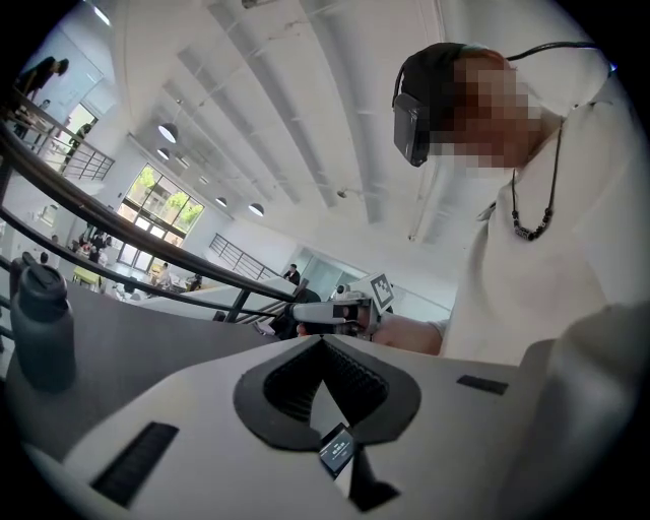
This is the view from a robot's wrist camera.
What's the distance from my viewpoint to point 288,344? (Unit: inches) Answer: About 3.5in.
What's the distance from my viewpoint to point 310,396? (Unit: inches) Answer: About 3.3in.
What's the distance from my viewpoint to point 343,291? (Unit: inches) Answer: About 12.0in.
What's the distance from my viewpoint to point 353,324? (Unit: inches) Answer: About 10.4in.
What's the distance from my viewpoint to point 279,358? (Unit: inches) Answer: About 2.8in.
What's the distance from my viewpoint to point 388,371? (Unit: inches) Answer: About 2.3in.
